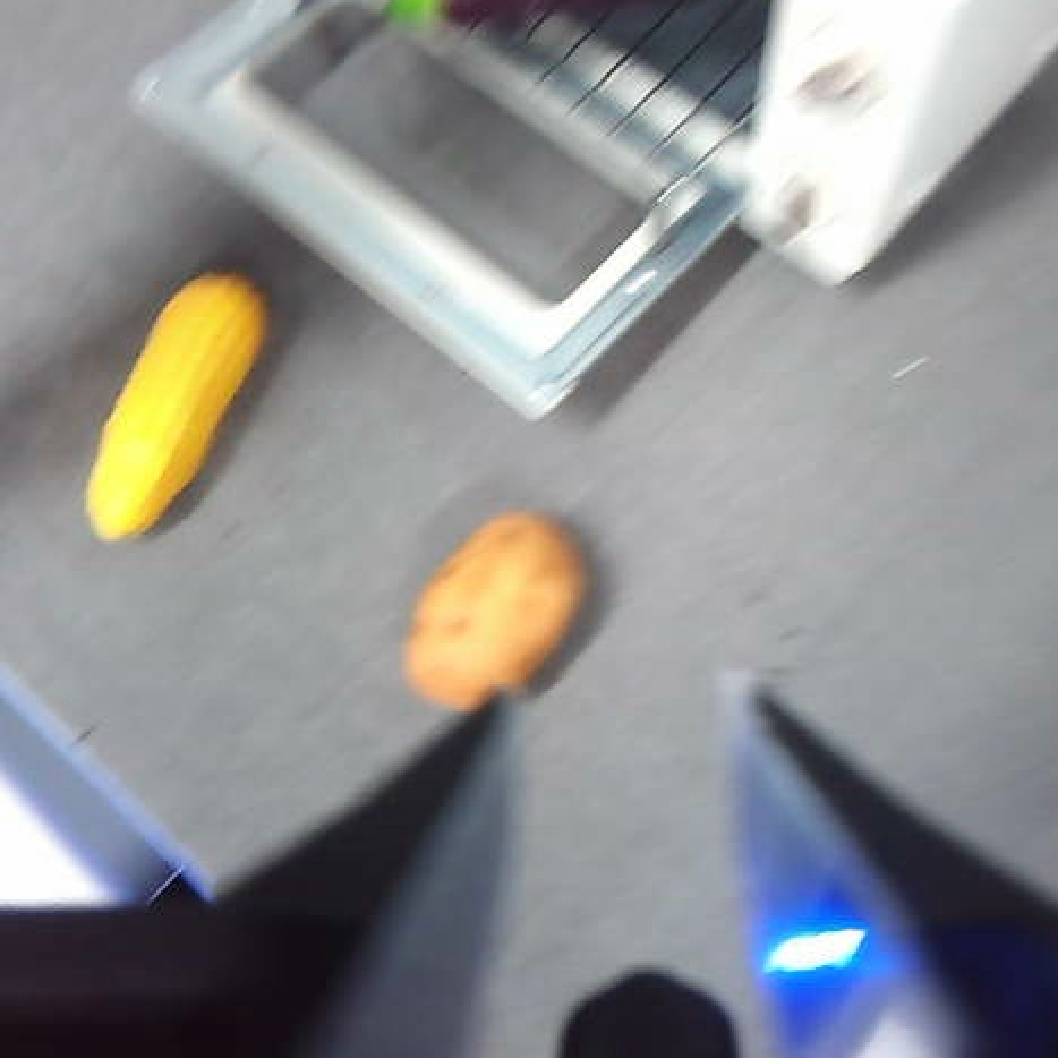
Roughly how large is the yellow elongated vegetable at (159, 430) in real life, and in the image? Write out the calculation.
True span ≈ 14.1 cm
Edge pixels: (106, 537), (237, 275)
Apparent span = sqrt((237 - 106)^2 + (537 - 275)^2) = 293 px
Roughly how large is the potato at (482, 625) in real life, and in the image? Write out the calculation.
True span ≈ 9.4 cm
Edge pixels: (425, 695), (563, 529)
Apparent span = sqrt((563 - 425)^2 + (695 - 529)^2) = 216 px
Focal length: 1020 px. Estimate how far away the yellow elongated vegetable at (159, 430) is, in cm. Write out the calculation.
Distance from the camera = focal length * true span / apparent span = 1020 * 14.1 / 293 = 49.1 cm
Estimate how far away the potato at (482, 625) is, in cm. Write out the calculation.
Distance from the camera = focal length * true span / apparent span = 1020 * 9.4 / 216 = 44.4 cm
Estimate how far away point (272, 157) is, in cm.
53.0
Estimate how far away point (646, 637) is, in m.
0.487
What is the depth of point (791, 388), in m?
0.529
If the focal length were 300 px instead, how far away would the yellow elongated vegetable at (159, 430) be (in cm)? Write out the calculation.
Distance from the camera = focal length * true span / apparent span = 300 * 14.1 / 293 = 14.4 cm
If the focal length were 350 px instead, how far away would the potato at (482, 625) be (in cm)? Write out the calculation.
Distance from the camera = focal length * true span / apparent span = 350 * 9.4 / 216 = 15.2 cm
